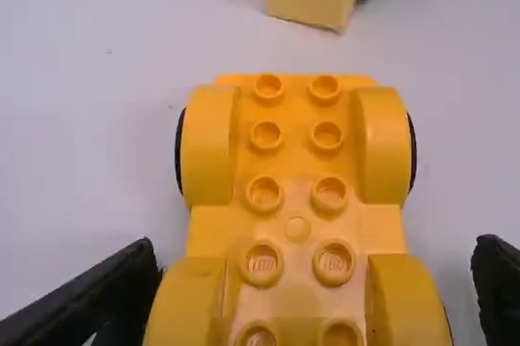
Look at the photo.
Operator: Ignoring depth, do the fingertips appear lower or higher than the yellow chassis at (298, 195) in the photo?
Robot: The fingertips are lower in the photo.
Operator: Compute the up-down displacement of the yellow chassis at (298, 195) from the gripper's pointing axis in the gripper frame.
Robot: Moving 16 millimeters up aligns it.
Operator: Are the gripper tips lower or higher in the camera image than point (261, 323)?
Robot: The gripper tips are higher in the camera image.
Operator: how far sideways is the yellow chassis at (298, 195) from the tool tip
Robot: Looks like 4 millimeters left.
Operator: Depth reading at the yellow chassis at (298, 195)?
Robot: I'd say 92 millimeters.
